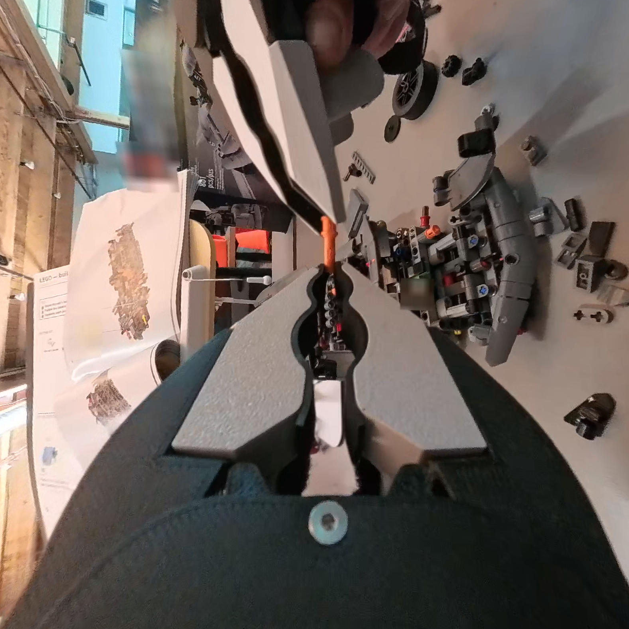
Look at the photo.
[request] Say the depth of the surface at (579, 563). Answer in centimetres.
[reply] Around 4.8 centimetres
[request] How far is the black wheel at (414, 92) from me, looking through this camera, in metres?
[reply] Around 0.243 metres
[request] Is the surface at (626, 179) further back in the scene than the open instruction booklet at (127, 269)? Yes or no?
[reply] No
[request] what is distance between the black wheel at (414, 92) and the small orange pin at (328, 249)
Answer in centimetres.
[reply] Around 19.8 centimetres
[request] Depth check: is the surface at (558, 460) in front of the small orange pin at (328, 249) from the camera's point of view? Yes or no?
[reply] Yes
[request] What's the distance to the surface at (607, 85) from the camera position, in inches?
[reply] Around 5.4 inches
